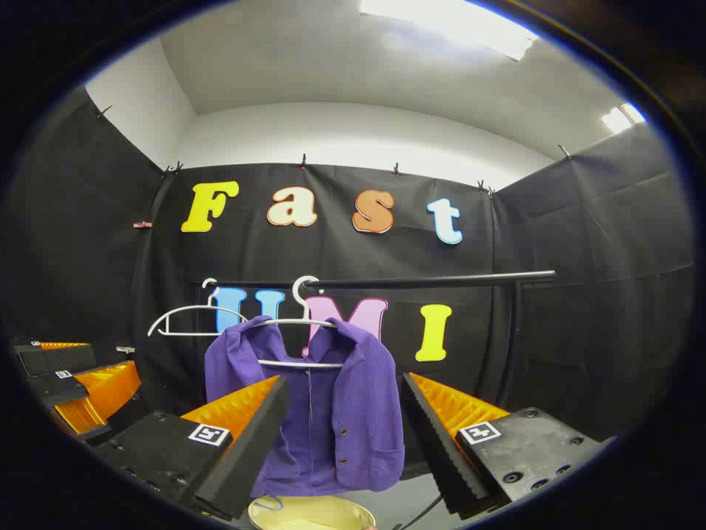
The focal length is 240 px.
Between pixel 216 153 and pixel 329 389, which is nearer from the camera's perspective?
pixel 329 389

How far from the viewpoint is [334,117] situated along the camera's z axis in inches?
58.60

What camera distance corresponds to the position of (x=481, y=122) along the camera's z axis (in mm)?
1767

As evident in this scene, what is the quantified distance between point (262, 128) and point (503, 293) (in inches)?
77.89

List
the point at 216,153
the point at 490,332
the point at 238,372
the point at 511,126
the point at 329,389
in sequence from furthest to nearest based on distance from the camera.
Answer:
the point at 511,126 > the point at 216,153 > the point at 490,332 > the point at 329,389 > the point at 238,372

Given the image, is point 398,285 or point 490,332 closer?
point 398,285

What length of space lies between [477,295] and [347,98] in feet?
6.779

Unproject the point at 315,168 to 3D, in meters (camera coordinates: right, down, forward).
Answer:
(-0.193, -0.586, 1.144)

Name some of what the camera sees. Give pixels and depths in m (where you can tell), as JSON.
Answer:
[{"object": "bare hanger", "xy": [195, 320]}, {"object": "jacket", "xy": [350, 412], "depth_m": 0.368}]

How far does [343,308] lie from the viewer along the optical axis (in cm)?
94.5

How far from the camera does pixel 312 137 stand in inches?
55.04

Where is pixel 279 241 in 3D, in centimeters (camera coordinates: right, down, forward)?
(-32.5, -12.2, 100.7)

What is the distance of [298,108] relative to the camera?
149.1 cm

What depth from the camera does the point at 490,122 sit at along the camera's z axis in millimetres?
1733

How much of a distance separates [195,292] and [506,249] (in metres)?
1.613

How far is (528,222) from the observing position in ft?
3.304

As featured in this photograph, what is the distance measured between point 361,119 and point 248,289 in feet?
5.298

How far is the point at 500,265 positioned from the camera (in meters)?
1.127
